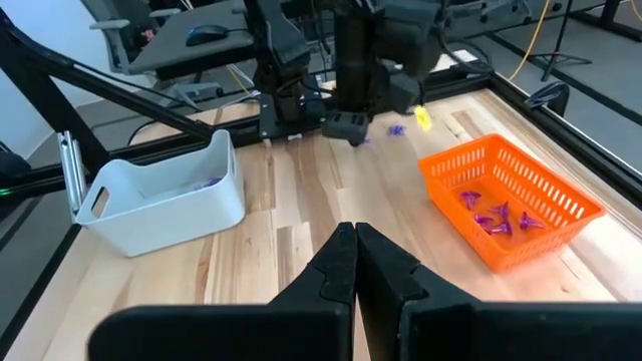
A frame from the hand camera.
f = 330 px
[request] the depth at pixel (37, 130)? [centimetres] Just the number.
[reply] 263.9
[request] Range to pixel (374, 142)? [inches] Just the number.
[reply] 21.0
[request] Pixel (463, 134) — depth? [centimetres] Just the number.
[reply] 50.7
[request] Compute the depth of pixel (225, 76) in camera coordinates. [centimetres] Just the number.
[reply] 287.4
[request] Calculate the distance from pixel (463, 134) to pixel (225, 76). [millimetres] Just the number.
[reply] 2752
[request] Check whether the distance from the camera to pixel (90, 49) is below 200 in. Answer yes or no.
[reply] yes
